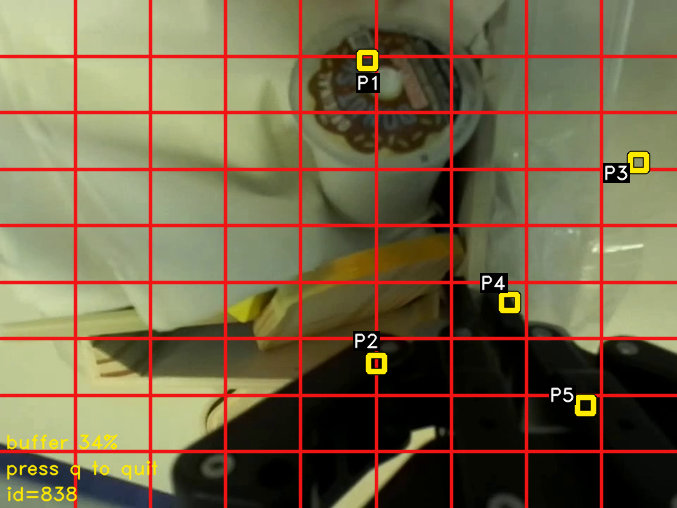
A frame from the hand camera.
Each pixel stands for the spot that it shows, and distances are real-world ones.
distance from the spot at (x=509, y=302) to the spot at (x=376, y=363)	0.052 m.
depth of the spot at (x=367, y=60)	0.150 m.
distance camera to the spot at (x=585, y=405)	0.090 m.
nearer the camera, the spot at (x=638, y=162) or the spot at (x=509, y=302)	The spot at (x=509, y=302).
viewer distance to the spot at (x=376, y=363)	0.112 m.
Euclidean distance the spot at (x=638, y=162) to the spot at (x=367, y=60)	0.195 m.
